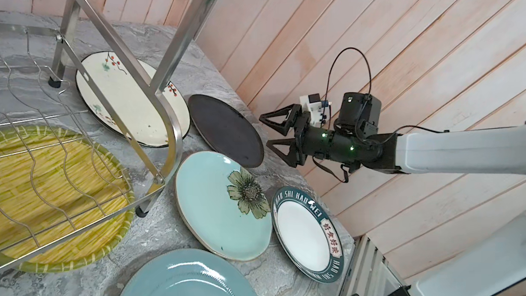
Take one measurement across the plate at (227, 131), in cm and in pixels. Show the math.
True span ≈ 20.6 cm
Edge pixels: (189, 96), (261, 164)
Apparent span = √((261 − 189)² + (164 − 96)²) = 99 px
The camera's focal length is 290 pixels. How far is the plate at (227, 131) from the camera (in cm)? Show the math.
Distance from the camera = focal length × true span ÷ apparent span = 290 × 20.6 ÷ 99 = 60.3 cm
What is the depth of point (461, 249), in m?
0.681
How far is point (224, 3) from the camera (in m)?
0.784
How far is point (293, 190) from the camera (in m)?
0.645
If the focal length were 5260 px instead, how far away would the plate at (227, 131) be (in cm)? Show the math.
Distance from the camera = focal length × true span ÷ apparent span = 5260 × 20.6 ÷ 99 = 1094.5 cm
